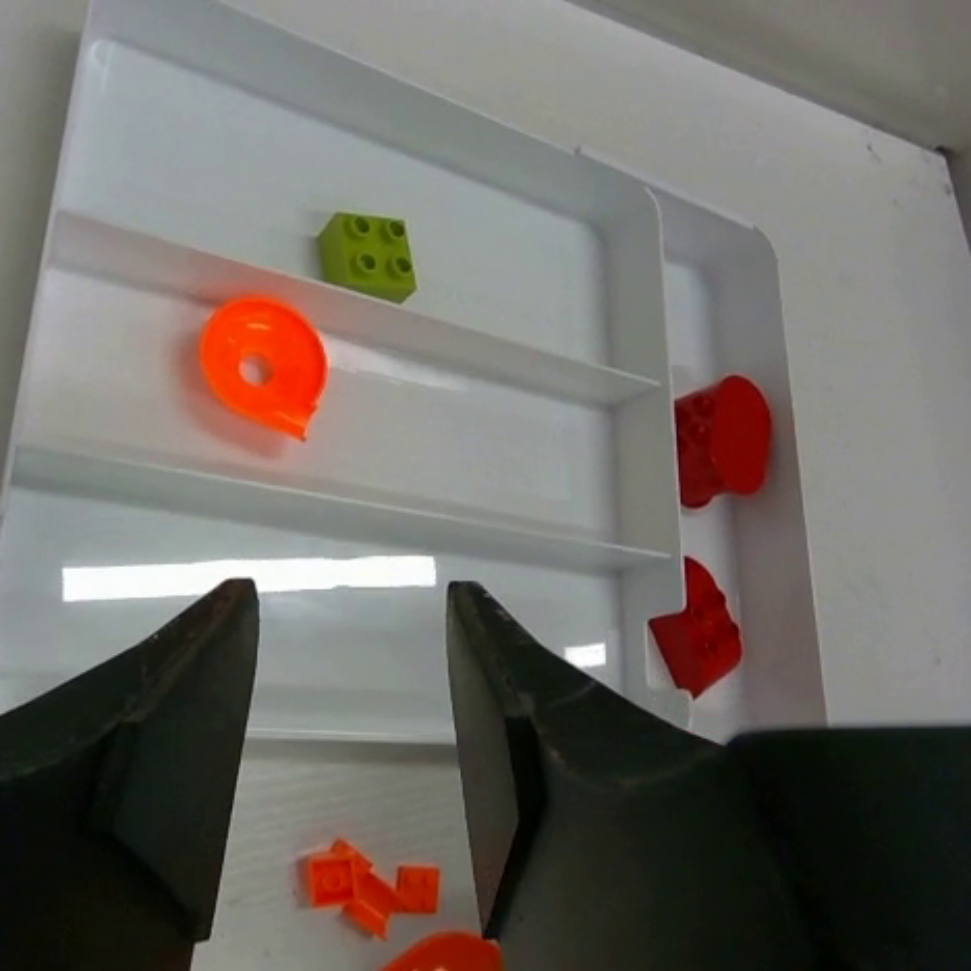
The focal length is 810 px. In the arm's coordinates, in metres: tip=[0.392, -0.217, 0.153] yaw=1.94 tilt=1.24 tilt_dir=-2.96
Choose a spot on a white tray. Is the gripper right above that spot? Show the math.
White tray: at (142, 125)
Spot straight below the gripper: (177, 673)
Offset right in the picture ≈ -0.031 m
Offset up in the picture ≈ 0.204 m
Picture right, in the arm's axes = (cos(yaw), sin(yaw)) = (cos(1.94), sin(1.94)) = (-0.361, 0.933)
Picture up, in the arm's axes = (-sin(yaw), cos(yaw)) = (-0.933, -0.361)
Move = offset right × picture right + offset up × picture up = -0.031 × (-0.361, 0.933) + 0.204 × (-0.933, -0.361) = (-0.179, -0.103) m
New position = tip + move = (0.392, -0.217) + (-0.179, -0.103) = (0.213, -0.320) m
Distance to move = √((-0.179)² + (-0.103)²) = 0.207 m
Lined up (within 0.02 m)? 0.207 ≥ 0.02, so no
